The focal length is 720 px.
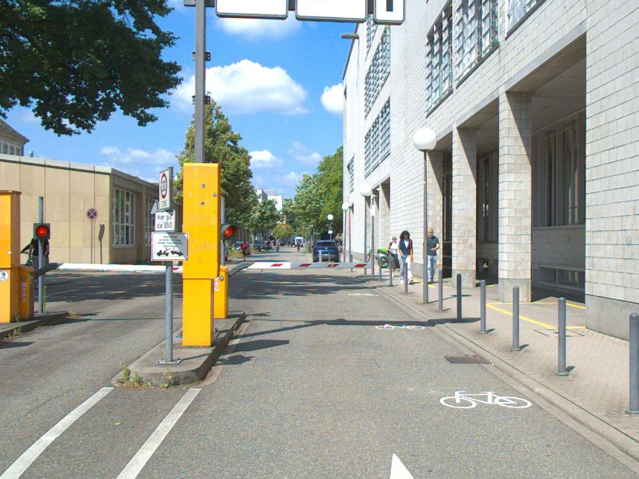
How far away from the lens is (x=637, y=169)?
10.2 meters

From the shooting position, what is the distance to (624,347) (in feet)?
31.7

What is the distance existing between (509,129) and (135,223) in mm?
32523

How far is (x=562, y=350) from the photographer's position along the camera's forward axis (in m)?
9.62

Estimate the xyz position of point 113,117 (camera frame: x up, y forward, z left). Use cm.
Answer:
(414, 2613, 734)

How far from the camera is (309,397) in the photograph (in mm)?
7119

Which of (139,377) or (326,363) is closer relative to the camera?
(139,377)

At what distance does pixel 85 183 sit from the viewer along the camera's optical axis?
1480 inches

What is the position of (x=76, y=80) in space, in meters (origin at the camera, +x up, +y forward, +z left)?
(4.93, 23.84, 7.87)

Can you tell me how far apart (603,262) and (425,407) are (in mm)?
6047

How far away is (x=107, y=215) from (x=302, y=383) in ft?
105

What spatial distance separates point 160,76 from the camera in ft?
70.2

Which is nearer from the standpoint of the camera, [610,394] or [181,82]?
[610,394]

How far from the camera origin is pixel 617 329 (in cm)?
1088

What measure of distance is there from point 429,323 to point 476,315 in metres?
1.33

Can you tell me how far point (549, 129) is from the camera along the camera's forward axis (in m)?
22.8

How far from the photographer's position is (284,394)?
7.16 meters

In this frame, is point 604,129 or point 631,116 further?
point 604,129

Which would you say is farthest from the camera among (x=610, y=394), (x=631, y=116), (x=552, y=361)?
(x=631, y=116)

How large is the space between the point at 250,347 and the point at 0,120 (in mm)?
20024

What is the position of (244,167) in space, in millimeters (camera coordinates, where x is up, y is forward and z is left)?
(4891, 52031, 5328)

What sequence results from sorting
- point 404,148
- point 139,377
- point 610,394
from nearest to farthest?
point 610,394, point 139,377, point 404,148

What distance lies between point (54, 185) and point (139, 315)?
1004 inches
